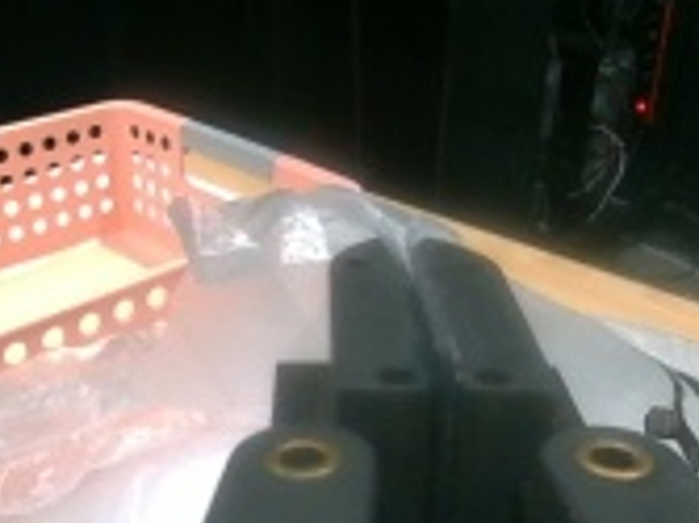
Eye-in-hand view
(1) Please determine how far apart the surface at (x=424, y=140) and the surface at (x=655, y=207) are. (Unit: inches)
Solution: The surface at (x=424, y=140) and the surface at (x=655, y=207) sit about 30.5 inches from each other.
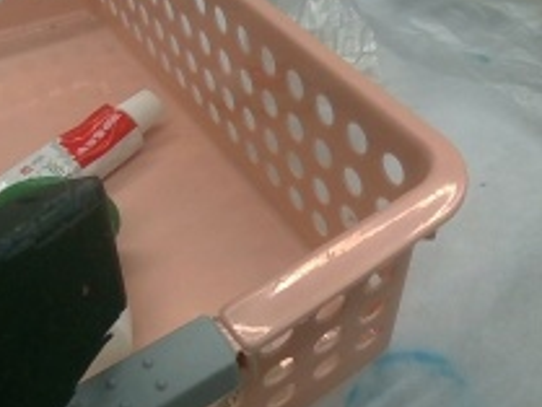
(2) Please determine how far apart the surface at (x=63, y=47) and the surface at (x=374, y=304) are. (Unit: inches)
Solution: The surface at (x=63, y=47) and the surface at (x=374, y=304) sit about 9.3 inches from each other.
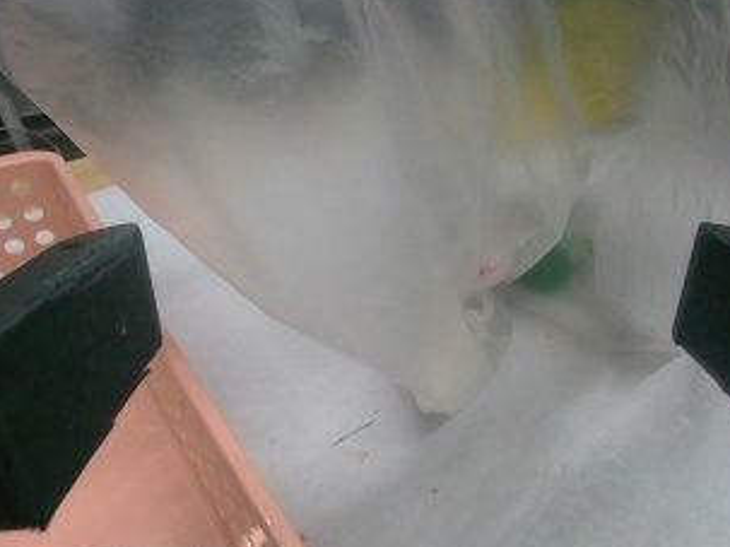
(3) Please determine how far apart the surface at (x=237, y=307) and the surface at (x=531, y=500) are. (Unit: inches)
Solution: The surface at (x=237, y=307) and the surface at (x=531, y=500) sit about 7.4 inches from each other.
